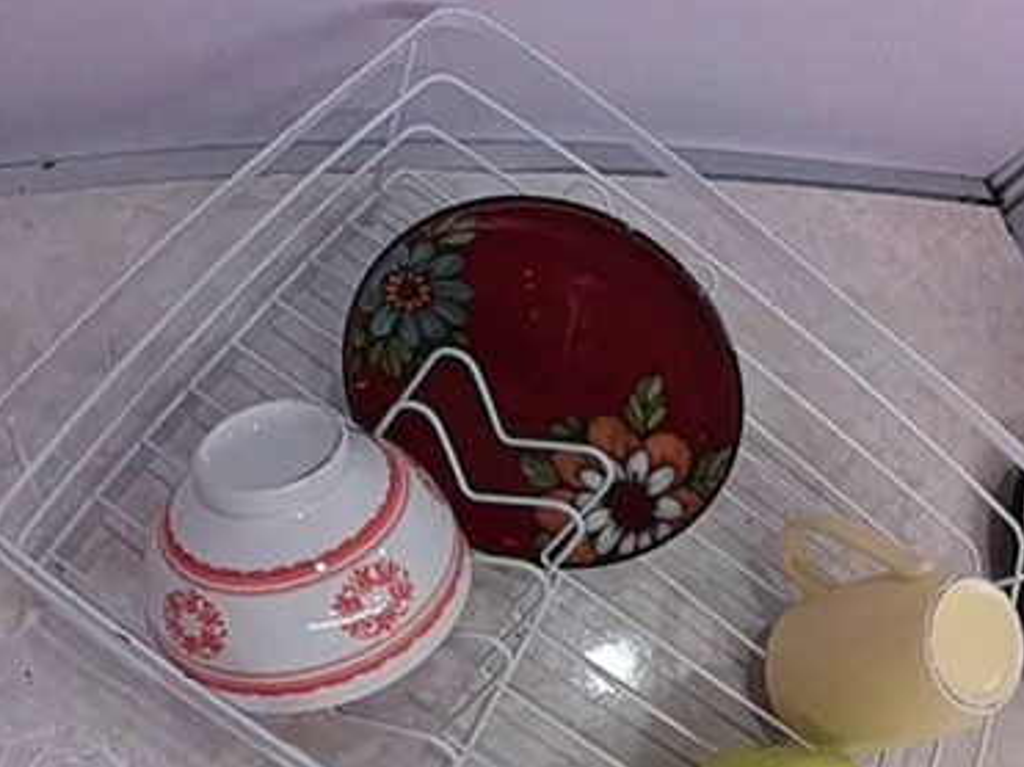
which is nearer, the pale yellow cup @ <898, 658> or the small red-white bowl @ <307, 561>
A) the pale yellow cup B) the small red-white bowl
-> B
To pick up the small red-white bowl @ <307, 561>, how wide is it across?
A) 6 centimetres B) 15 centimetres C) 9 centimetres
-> C
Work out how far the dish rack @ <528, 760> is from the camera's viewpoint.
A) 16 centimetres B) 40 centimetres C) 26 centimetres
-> B
